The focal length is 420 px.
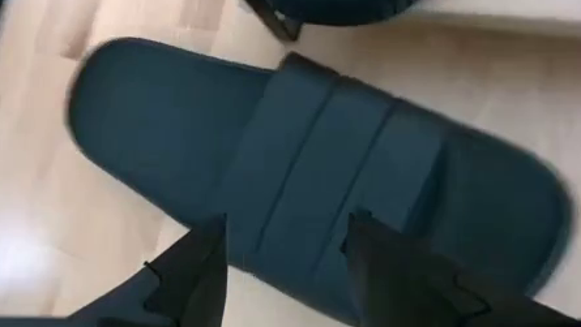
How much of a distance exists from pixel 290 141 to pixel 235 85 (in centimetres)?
5.9

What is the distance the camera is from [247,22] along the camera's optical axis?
24.5 centimetres

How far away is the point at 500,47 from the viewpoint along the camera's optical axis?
0.676 ft

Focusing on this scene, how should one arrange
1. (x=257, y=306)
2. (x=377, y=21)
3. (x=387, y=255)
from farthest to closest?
1. (x=257, y=306)
2. (x=377, y=21)
3. (x=387, y=255)

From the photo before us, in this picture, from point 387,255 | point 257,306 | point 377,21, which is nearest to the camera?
point 387,255

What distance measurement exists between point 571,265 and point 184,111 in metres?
0.191

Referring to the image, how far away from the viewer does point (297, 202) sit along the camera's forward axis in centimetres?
17.5

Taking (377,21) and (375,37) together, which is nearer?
(377,21)

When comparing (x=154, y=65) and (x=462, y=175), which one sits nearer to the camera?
(x=462, y=175)

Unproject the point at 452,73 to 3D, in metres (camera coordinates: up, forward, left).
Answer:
(0.043, 0.210, -0.076)

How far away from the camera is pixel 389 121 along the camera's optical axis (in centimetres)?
17.1

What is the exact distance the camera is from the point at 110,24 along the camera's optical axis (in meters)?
0.273

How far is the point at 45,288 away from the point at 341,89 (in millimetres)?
229

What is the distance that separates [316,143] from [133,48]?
0.447 ft

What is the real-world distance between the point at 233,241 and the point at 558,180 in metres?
0.131

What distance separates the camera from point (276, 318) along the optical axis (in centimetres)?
21.9

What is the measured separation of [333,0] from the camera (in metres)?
0.152

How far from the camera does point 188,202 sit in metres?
0.216

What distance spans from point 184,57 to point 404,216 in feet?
0.478

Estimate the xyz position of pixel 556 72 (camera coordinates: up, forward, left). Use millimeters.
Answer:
(40, 198, -117)

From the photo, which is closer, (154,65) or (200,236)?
(200,236)

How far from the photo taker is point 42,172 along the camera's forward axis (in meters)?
0.274

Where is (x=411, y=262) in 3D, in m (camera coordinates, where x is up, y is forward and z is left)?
(-0.018, 0.078, -0.021)
